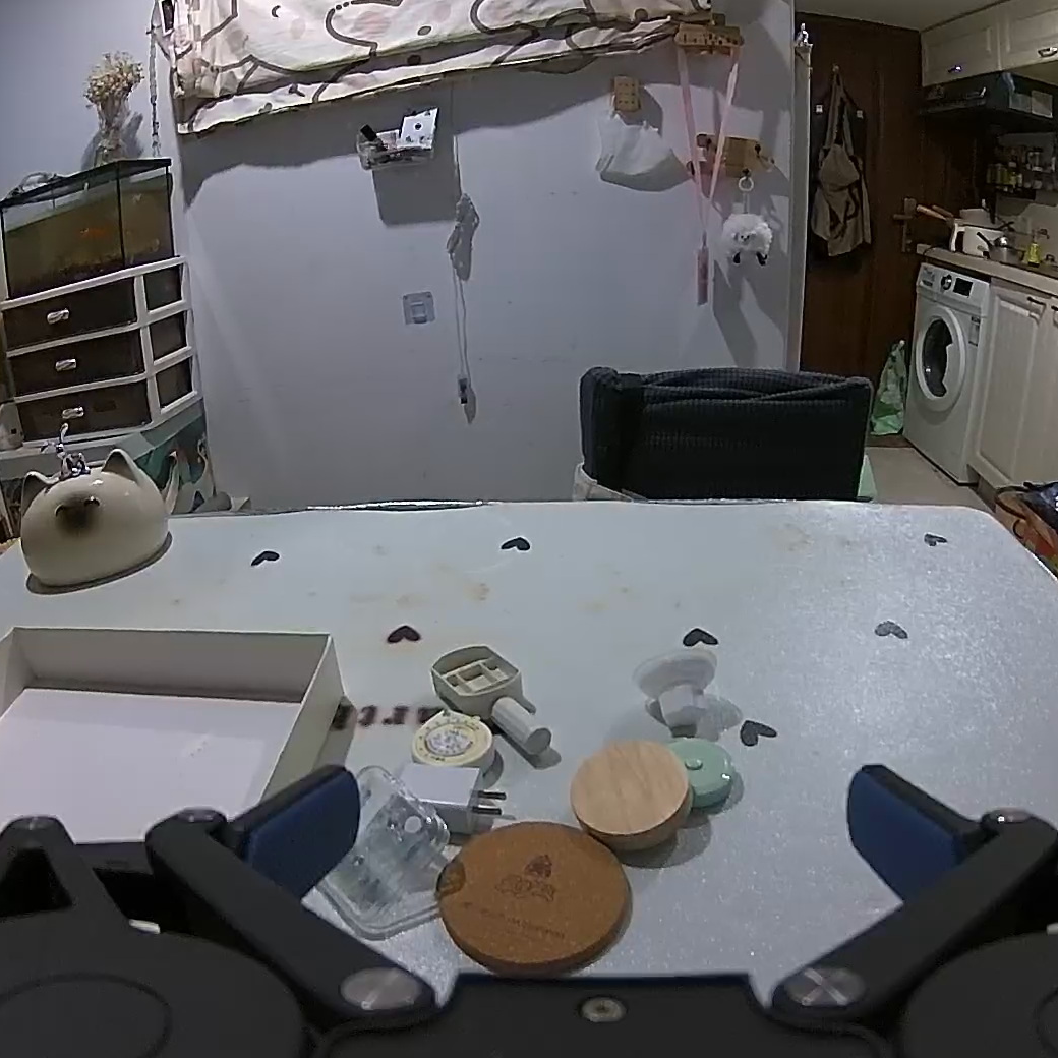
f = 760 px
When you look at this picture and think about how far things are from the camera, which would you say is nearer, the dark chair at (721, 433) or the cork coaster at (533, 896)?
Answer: I'd say the cork coaster.
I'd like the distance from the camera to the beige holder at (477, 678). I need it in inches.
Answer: Its depth is about 20.7 inches.
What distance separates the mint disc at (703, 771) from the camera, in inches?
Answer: Roughly 17.1 inches from the viewpoint.
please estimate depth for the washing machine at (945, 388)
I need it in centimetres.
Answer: About 276.0 centimetres.
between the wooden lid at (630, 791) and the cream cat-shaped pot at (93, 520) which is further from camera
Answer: The cream cat-shaped pot, it's more distant.
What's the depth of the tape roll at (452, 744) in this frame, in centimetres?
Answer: I'd say 45.0 centimetres.
